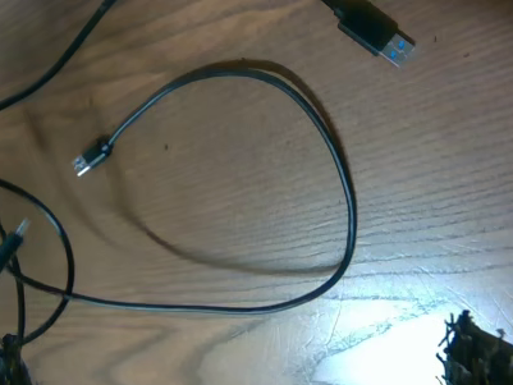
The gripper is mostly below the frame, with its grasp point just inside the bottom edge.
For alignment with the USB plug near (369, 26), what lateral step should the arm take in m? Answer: right: 0.074
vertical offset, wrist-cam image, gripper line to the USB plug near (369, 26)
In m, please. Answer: up: 0.078
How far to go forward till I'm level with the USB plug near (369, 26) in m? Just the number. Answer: 0.168
